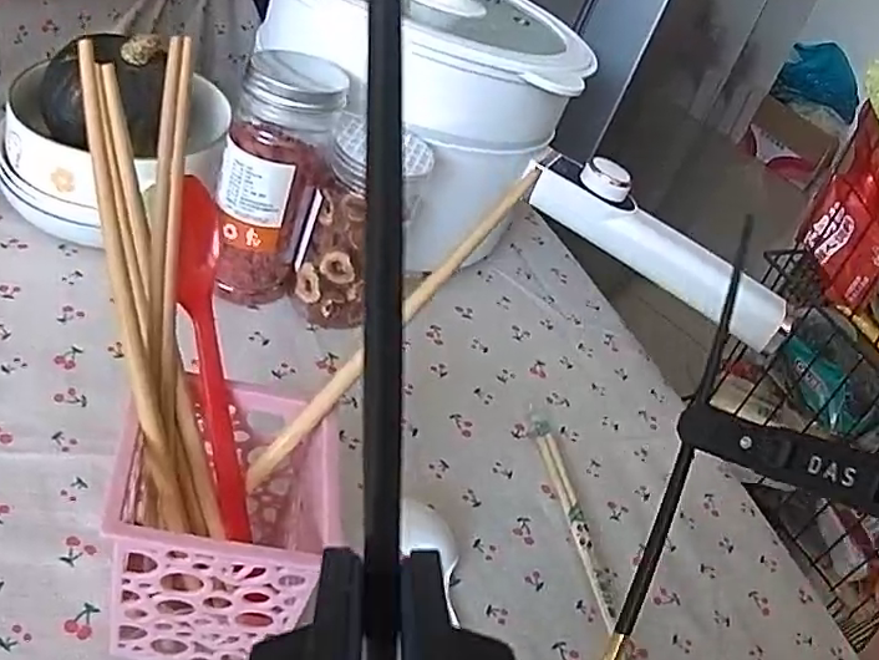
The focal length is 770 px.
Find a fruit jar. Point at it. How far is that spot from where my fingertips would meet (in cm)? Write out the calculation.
Where the fingertips would meet: at (377, 580), depth ≈ 13.1 cm
Fruit jar: at (290, 99), depth ≈ 37.6 cm
Forward = object depth − fingertip depth = 37.6 − 13.1 = 24.5 cm
Right of the fingertips ≈ -4.5 cm
Down from the fingertips ≈ -18.0 cm
Total distance = √(forward² + right² + down²) = √(24.5² + (-4.5)² + (-18.0)²) = 30.7 cm
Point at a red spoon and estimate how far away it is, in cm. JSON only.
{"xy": [201, 217], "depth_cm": 25.7}
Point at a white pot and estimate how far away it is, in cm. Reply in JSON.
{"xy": [491, 71], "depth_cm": 41.2}
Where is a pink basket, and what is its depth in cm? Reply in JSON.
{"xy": [187, 599], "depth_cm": 25.2}
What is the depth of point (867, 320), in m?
0.509
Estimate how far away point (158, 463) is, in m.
0.256
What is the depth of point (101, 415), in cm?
36.8
